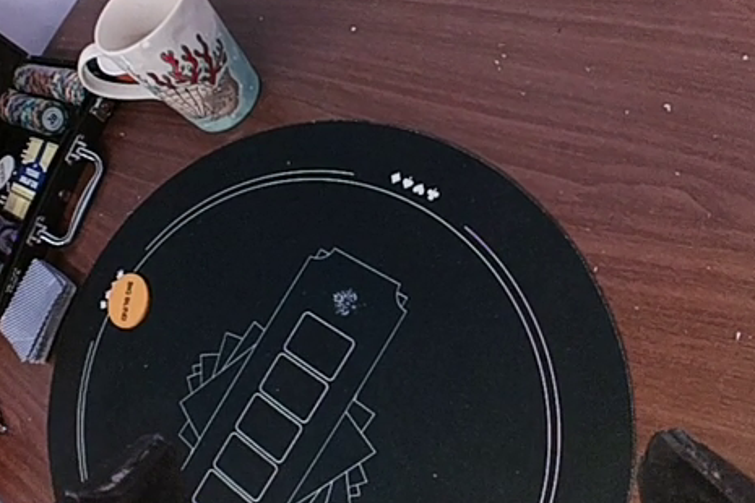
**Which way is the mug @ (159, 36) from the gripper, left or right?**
Left.

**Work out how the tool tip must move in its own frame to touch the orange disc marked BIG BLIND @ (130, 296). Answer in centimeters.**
Left by 24 centimeters, then down by 17 centimeters, then forward by 29 centimeters.

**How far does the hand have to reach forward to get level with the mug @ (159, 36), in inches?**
Approx. 12 inches.

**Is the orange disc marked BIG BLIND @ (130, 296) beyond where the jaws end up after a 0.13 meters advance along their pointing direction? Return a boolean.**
True

